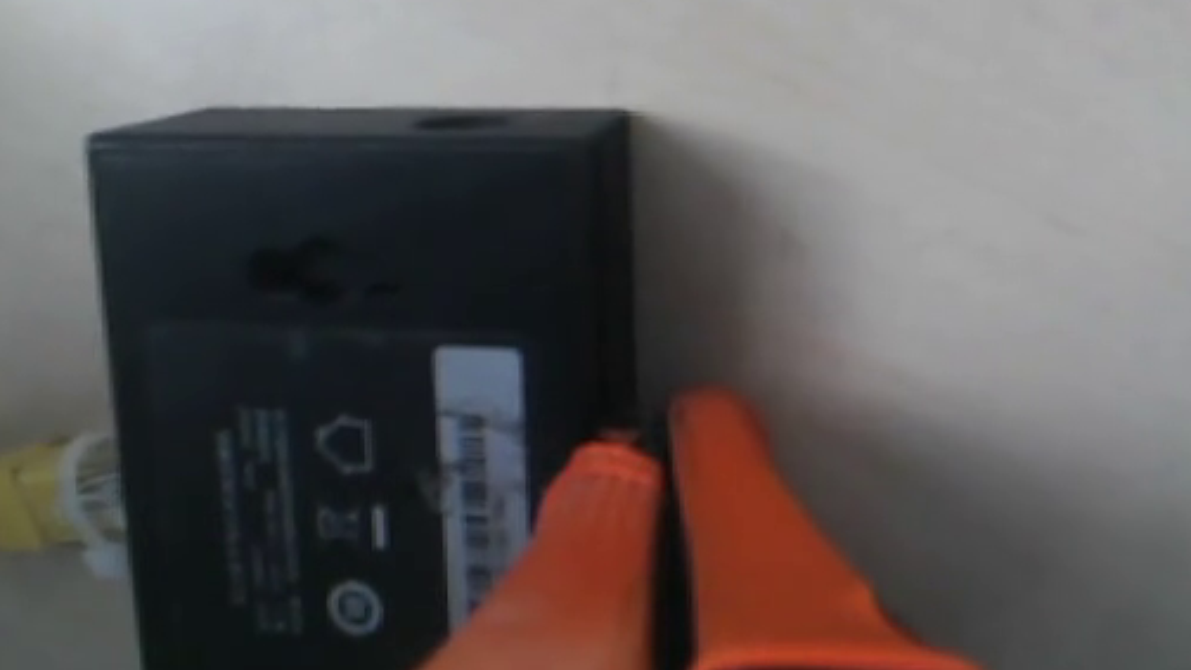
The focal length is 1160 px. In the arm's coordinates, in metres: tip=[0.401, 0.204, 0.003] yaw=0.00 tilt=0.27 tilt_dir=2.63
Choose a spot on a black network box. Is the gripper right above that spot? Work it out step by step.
Black network box: at (368, 311)
Where the gripper would land: (709, 429)
Error right in the image ≈ -0.026 m
Error up in the image ≈ 0.023 m
Image right, in the arm's axes = (cos(yaw), sin(yaw)) = (cos(0.00), sin(0.00)) = (1.000, 0.000)
Image up, in the arm's axes = (-sin(yaw), cos(yaw)) = (0.000, 1.000)
Move = error right × image right + error up × image up = -0.026 × (1.000, 0.000) + 0.023 × (0.000, 1.000) = (-0.026, 0.023) m
Target = tip + move = (0.401, 0.204) + (-0.026, 0.023) = (0.375, 0.227) m
Length of the move = √((-0.026)² + 0.023²) = 0.035 m
Lined up (within 0.02 m)? 0.035 ≥ 0.02, so no
